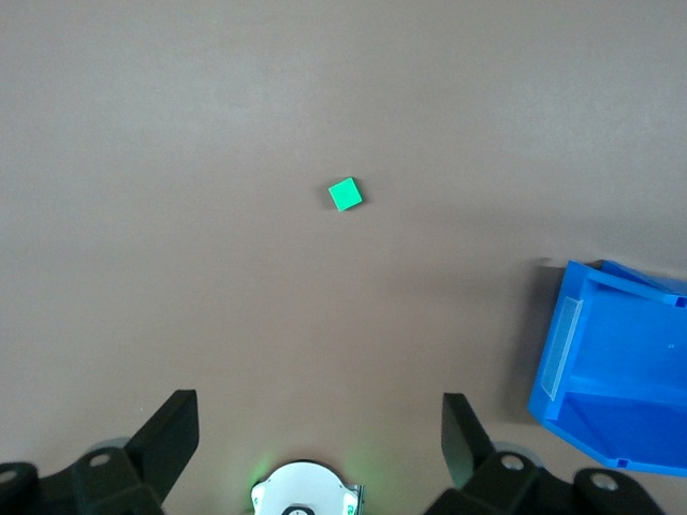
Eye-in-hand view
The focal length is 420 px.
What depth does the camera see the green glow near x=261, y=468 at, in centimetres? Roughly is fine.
71 cm

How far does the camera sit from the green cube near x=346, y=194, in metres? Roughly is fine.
0.56 m

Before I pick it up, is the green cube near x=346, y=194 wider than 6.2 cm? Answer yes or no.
No

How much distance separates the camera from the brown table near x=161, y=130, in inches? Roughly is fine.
23 in

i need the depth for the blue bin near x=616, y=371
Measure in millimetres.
629 mm

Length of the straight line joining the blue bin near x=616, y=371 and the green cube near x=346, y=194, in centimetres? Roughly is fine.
49 cm

